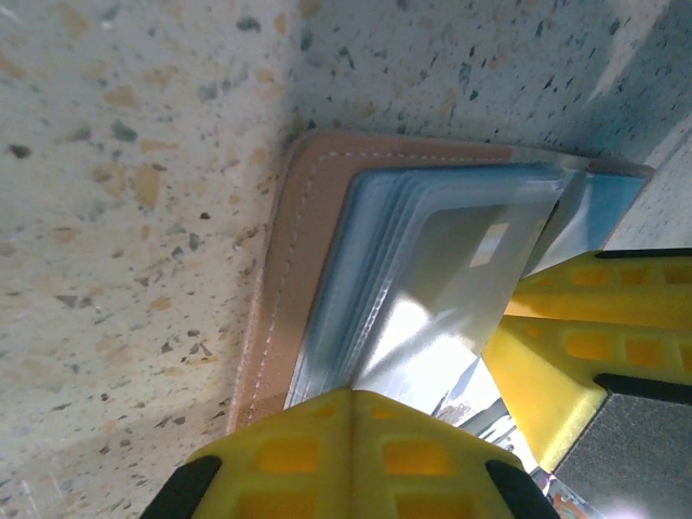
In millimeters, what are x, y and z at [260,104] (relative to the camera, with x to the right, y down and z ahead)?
(-11, -21, 56)

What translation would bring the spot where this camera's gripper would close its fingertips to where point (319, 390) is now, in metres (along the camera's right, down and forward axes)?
(-0.007, -0.006, -0.003)

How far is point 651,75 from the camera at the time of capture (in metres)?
0.125

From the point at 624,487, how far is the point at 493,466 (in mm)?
67

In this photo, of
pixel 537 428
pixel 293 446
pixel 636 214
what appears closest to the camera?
pixel 293 446

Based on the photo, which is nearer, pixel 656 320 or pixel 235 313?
pixel 235 313

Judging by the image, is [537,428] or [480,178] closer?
[480,178]

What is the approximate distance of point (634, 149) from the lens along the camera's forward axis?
152 millimetres

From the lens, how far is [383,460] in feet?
0.220

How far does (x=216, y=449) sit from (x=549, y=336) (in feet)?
0.291

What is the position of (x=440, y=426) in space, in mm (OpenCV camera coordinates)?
(16, 29, 72)

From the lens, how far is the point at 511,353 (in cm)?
11.8

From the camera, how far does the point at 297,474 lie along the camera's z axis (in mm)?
59

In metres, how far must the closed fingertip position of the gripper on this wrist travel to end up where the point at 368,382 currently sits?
0.008

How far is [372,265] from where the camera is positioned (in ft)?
0.250

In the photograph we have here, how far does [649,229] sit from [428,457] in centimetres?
23.9

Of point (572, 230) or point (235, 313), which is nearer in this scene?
point (235, 313)

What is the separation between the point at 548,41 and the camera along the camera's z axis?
0.086m

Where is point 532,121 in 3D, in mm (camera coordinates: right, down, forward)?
(44, -33, 99)

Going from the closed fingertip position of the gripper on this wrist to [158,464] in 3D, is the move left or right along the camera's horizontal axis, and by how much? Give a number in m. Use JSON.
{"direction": "left", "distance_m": 0.040}

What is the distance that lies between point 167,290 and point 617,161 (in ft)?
0.503

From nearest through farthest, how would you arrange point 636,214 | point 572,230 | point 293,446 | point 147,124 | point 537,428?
point 147,124 → point 293,446 → point 537,428 → point 572,230 → point 636,214

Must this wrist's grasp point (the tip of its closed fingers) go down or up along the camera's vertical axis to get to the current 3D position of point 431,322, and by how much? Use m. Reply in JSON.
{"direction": "up", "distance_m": 0.019}

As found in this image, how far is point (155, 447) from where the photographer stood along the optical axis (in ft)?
0.271

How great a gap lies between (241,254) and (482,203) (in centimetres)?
4.7

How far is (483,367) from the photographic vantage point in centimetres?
18.7

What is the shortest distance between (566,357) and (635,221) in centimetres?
14.6
